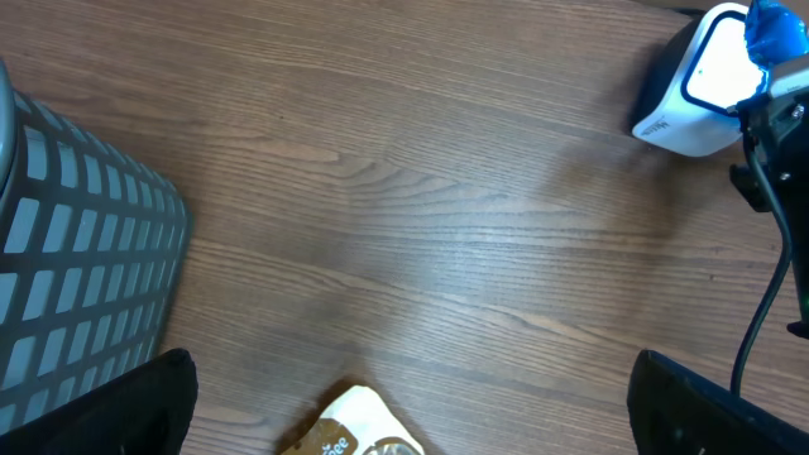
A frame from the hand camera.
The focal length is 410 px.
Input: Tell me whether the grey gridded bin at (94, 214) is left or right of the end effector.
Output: It's left for the grey gridded bin.
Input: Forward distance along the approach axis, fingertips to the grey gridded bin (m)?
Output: 0.151 m.
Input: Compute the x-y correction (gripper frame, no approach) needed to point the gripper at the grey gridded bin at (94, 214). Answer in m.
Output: Move 0.186 m to the left and 0.027 m down.
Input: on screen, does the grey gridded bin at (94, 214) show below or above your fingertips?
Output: The grey gridded bin at (94, 214) appears above the fingertips in the photo.
